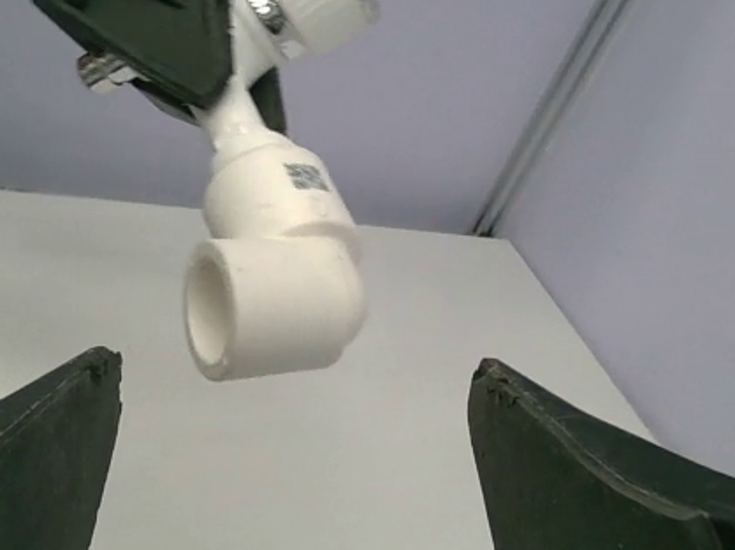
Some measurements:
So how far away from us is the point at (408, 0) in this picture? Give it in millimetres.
About 787 mm.
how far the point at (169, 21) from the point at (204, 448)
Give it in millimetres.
About 408 mm.
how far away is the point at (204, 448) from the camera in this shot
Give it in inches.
About 21.6 in.
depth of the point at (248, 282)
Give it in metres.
About 0.155 m.
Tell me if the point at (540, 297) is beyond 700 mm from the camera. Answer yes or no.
Yes.
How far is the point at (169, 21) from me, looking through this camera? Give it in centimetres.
About 21.3 cm.
